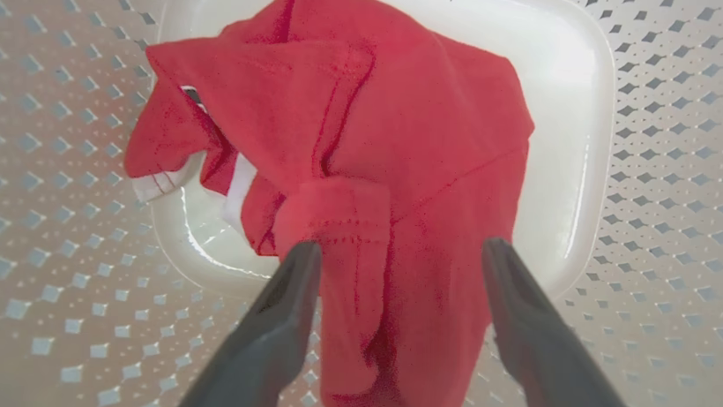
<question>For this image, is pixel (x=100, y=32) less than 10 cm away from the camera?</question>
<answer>No.</answer>
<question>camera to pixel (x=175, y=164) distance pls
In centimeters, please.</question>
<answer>23.3 cm.</answer>
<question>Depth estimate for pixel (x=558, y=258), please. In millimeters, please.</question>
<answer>271 mm.</answer>
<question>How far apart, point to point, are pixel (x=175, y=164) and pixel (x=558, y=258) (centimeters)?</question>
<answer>23.1 cm.</answer>
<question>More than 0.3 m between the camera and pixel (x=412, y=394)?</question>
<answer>No.</answer>
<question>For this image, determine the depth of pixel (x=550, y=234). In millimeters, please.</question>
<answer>271 mm.</answer>
